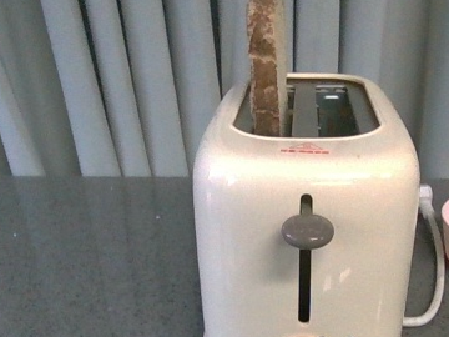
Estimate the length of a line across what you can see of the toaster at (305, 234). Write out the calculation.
Physical size ≈ 12.0 cm
Endpoints: (196, 234), (413, 234)
Size in the image = 413 - 196 = 217 px
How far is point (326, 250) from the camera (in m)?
0.26
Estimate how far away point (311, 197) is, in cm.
24.6
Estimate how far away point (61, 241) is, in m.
0.50
